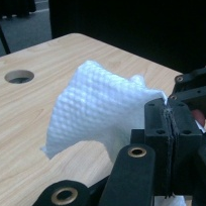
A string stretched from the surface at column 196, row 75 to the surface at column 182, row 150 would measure 5.4 in.
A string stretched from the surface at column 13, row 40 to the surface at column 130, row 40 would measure 46.9 in.
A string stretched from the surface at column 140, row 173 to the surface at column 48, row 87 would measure 15.1 in.
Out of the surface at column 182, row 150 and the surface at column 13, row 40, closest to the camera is the surface at column 182, row 150.
